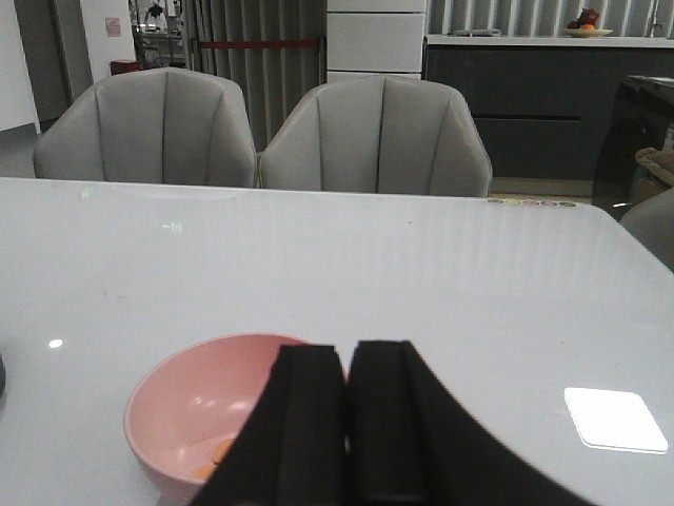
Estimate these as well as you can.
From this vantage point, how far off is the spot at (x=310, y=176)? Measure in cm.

114.0 centimeters

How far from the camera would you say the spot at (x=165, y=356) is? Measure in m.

0.454 meters

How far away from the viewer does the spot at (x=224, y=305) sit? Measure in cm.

53.6 centimeters

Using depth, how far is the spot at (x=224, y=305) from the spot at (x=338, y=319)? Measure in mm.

120 millimeters

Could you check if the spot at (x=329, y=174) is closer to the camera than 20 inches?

No

